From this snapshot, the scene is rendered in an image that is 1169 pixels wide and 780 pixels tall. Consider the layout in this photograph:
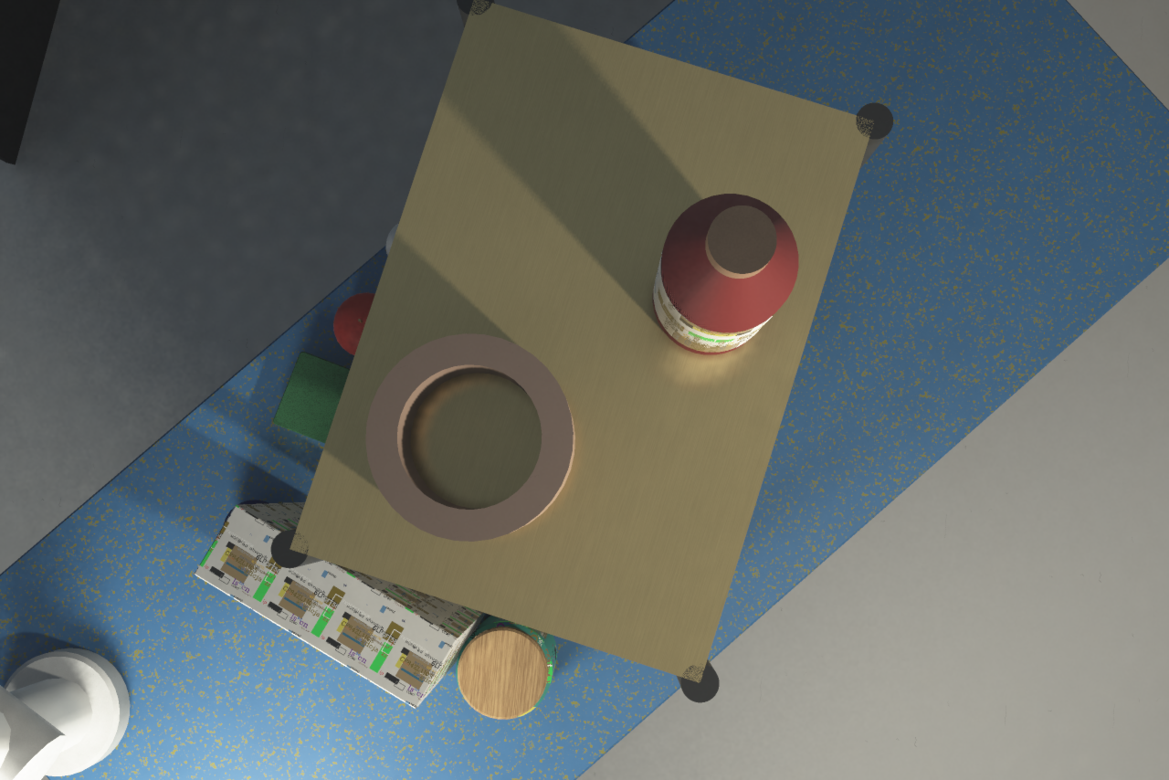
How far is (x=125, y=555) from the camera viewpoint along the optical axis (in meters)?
1.267

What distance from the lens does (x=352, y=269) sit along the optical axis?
208.1 cm

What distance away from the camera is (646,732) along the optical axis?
2021 mm

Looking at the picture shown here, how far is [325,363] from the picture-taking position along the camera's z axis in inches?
49.29

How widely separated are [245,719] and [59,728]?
0.171 meters

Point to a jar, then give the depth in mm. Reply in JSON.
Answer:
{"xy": [505, 668], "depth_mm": 1111}

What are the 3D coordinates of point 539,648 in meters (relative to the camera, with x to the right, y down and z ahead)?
(-0.038, 0.217, 1.113)

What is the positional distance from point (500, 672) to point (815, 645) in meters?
1.021

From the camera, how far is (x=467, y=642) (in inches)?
44.53

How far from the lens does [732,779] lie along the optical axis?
2014 mm

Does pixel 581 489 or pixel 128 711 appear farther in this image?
pixel 128 711

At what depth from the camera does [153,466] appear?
1274mm

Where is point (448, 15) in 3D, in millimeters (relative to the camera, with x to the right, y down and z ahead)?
(-216, -597, 2111)

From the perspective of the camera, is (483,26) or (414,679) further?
(414,679)

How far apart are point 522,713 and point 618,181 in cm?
53.3

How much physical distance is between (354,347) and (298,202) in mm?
927

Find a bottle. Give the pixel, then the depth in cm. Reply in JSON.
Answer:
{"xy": [723, 273], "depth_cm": 58.2}

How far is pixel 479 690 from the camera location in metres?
1.110

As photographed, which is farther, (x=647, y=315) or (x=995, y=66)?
(x=995, y=66)
